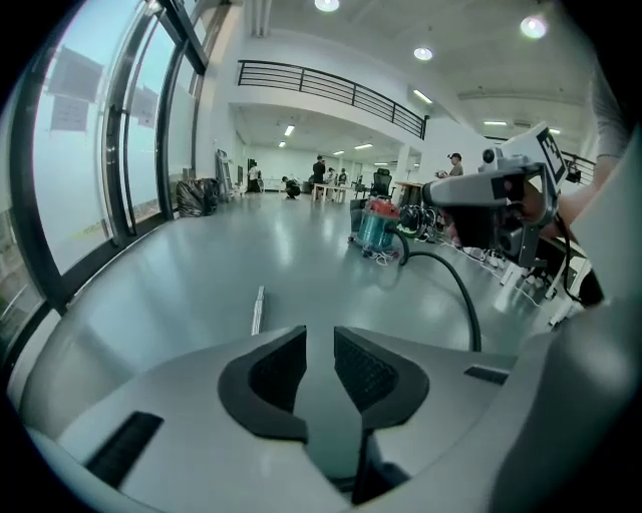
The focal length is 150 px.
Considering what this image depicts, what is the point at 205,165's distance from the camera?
6.566 feet

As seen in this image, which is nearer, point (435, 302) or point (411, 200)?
point (435, 302)

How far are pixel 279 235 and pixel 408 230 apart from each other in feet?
5.187

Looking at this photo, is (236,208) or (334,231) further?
(236,208)

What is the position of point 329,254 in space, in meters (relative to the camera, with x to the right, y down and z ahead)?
(0.060, 0.007, 1.135)

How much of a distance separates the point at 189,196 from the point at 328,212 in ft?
7.282

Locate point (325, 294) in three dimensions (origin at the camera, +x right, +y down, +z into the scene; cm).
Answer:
(2.0, 20.0, 73.9)

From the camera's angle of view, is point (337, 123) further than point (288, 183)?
No

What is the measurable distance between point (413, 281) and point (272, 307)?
0.893 meters

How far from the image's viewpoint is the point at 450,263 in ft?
4.293

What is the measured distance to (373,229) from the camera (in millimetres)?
1137

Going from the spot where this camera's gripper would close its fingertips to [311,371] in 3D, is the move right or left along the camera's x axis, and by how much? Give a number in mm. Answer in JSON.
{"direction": "left", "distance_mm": 39}

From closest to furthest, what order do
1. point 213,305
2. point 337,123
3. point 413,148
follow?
1. point 213,305
2. point 337,123
3. point 413,148

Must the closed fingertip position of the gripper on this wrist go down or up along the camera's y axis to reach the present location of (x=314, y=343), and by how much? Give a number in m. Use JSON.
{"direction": "down", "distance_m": 0.265}

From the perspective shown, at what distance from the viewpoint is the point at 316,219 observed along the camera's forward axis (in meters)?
2.130

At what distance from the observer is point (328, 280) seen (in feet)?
2.787

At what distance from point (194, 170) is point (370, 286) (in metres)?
3.161

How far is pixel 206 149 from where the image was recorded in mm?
1881

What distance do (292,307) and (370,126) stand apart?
16.920ft

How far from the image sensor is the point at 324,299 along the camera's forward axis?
706mm

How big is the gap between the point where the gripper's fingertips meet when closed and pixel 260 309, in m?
0.532

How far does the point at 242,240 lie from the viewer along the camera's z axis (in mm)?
1181

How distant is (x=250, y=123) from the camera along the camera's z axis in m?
3.864

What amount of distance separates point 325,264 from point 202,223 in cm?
153.9

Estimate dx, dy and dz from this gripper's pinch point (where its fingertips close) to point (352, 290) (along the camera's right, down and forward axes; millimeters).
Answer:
(158, 140, 679)

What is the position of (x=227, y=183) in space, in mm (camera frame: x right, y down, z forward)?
(-2039, -1525, 2795)

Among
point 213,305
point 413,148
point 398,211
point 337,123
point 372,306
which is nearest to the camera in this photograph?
point 213,305
